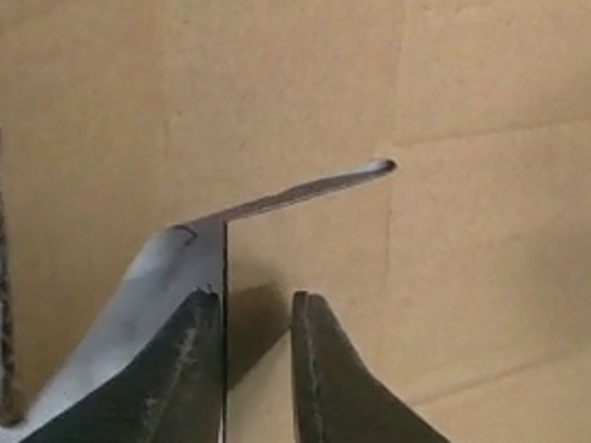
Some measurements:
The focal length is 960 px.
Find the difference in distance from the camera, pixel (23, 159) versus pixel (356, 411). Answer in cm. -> 3.9
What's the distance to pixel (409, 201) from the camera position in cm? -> 17.1
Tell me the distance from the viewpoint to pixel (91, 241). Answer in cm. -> 14.4
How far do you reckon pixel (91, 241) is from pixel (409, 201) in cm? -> 5.8
